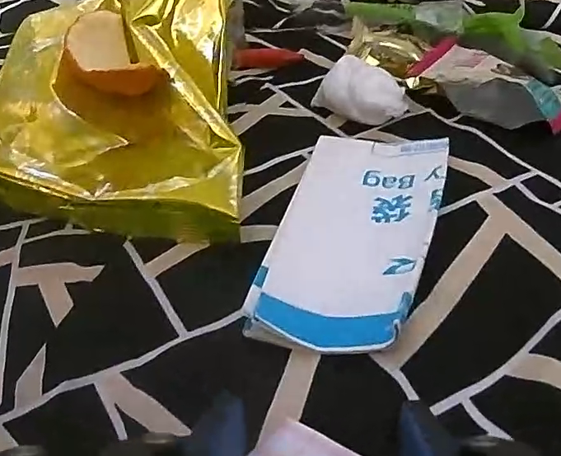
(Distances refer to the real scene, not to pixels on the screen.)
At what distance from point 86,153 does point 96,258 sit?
0.047m

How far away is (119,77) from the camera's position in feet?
0.831

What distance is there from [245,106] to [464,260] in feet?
0.521

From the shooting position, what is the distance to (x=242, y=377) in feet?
0.612

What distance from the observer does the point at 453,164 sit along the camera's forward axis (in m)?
0.262

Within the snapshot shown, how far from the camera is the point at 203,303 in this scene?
21.3 cm

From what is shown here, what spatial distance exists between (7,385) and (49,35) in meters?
0.169

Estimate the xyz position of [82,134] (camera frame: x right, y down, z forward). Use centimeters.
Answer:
(-8.5, -4.1, 25.4)

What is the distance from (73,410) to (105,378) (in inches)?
0.59

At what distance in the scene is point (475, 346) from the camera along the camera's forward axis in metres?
0.185

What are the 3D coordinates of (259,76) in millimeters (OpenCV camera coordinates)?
(-13, -90, 356)

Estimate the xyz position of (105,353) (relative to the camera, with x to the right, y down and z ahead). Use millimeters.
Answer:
(-59, 41, 197)

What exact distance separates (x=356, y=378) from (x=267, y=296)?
42 mm

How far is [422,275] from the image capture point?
213mm

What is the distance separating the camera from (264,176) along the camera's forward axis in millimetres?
270

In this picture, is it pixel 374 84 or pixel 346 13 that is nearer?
pixel 374 84

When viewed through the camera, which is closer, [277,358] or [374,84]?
[277,358]

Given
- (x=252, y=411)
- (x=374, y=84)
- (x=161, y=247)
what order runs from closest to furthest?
1. (x=252, y=411)
2. (x=161, y=247)
3. (x=374, y=84)

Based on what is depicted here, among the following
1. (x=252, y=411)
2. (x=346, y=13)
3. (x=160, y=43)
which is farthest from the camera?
(x=346, y=13)

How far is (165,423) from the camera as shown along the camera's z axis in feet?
0.572

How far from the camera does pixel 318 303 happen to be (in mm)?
203

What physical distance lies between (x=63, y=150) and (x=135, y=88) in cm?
4.1

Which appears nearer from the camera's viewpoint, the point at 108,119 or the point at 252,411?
the point at 252,411
